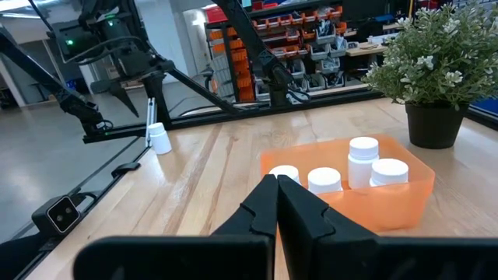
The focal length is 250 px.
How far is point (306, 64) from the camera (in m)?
2.363
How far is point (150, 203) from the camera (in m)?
0.421
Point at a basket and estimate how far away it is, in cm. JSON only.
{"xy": [384, 207], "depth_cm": 26.6}
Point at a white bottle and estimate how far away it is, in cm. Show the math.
Location: (161, 144)
Edge pixels: (154, 124), (164, 153)
Apparent size = √((164 - 154)² + (153 - 124)²) = 31 px
True size ≈ 7.5 cm
Distance = focal length × true size / apparent size = 250 × 7.5 / 31 = 60.5 cm
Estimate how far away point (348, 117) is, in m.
0.626
